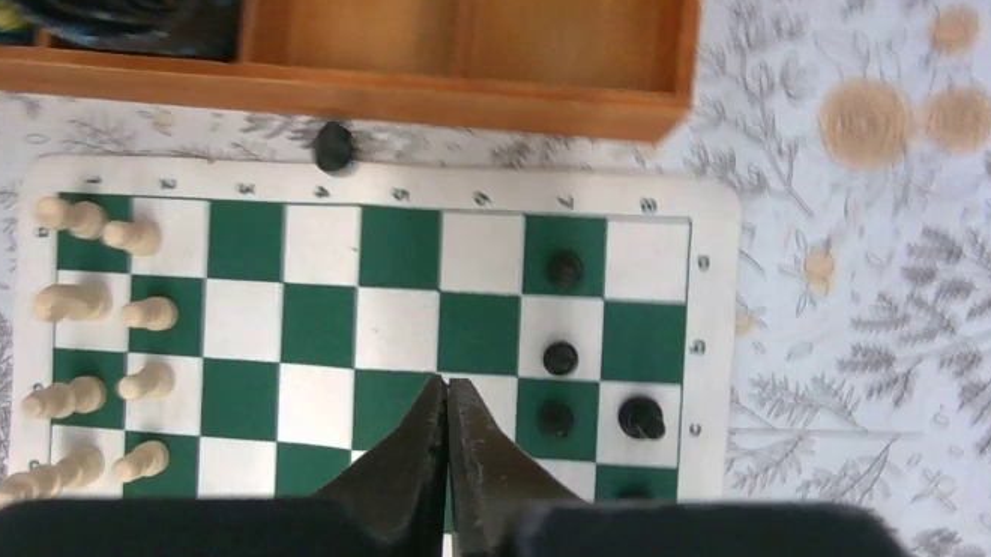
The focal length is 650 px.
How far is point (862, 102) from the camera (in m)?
0.29
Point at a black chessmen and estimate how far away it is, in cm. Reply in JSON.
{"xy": [640, 412], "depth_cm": 28.7}
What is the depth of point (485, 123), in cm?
28.6
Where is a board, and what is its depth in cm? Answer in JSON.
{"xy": [356, 283], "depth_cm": 29.8}
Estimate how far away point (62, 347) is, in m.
0.31
